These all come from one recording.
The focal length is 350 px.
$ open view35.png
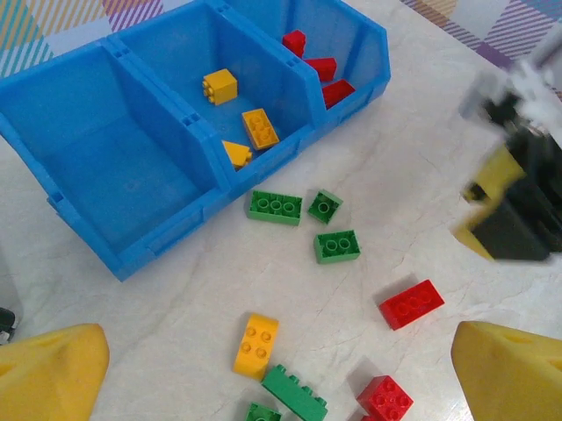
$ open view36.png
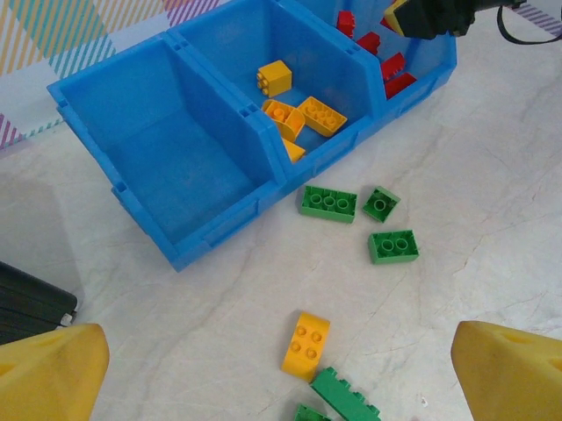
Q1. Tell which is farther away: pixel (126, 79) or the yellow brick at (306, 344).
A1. pixel (126, 79)

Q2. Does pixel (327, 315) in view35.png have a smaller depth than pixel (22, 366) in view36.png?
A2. no

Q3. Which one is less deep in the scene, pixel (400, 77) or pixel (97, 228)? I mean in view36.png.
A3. pixel (97, 228)

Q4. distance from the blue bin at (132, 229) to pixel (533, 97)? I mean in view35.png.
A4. approximately 15.9in

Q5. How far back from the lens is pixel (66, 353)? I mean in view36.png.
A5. approximately 3.0in

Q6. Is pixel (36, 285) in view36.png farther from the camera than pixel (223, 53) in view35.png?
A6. no

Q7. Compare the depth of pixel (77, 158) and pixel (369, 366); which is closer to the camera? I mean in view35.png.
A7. pixel (369, 366)

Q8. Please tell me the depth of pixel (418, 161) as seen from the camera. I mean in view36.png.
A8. approximately 18.2in

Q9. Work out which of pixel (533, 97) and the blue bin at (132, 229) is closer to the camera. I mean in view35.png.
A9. pixel (533, 97)

